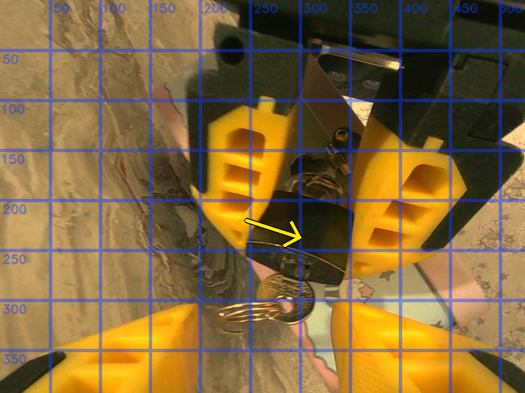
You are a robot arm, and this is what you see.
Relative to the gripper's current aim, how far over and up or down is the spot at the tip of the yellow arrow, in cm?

To line the gripper up with the spot at the tip of the yellow arrow, it should move 1.0cm right and 2.0cm up.

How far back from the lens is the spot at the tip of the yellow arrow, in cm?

The distance between the camera and the spot at the tip of the yellow arrow comes out to 9.5cm.

